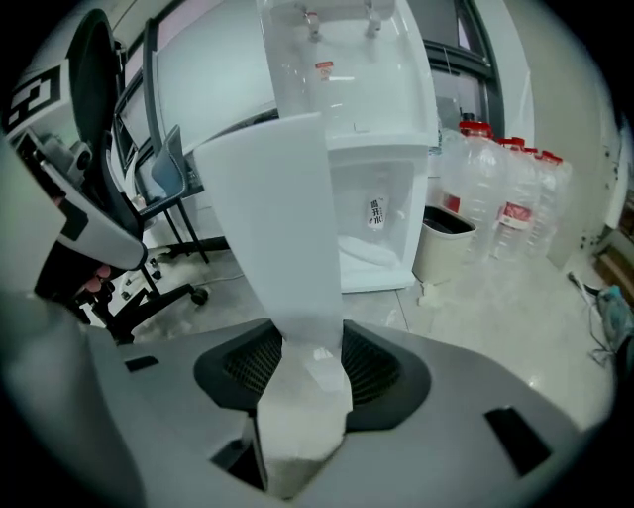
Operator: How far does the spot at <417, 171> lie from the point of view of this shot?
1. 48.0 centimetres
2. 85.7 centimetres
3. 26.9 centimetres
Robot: 3
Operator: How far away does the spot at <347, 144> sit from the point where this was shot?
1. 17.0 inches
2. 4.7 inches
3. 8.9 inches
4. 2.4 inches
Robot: 3
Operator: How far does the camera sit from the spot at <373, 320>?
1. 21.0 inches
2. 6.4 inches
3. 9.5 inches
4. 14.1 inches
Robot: 4
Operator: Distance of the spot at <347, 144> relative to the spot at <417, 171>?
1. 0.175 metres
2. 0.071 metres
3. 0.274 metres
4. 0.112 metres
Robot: 1
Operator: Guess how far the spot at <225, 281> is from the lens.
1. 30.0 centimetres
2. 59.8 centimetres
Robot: 2
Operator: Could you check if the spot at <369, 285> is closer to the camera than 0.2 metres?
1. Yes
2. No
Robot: 2
